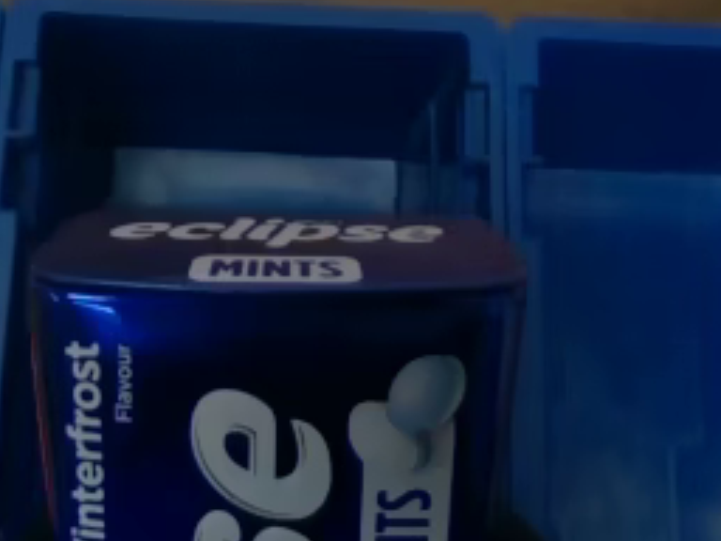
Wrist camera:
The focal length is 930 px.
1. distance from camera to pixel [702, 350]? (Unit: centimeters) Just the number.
25.2
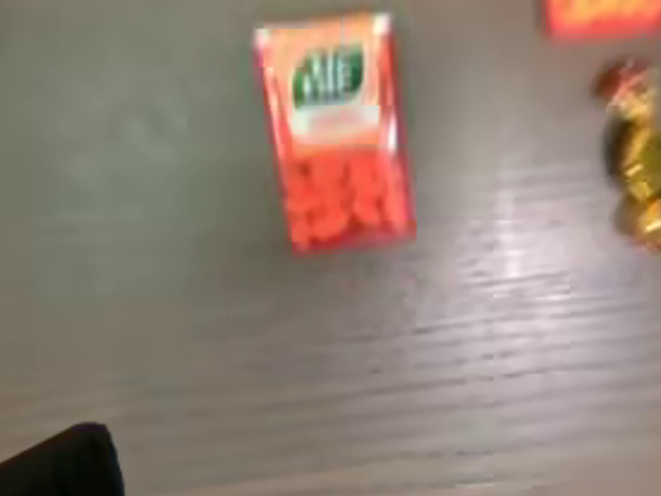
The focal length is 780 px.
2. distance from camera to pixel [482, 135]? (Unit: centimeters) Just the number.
23.6
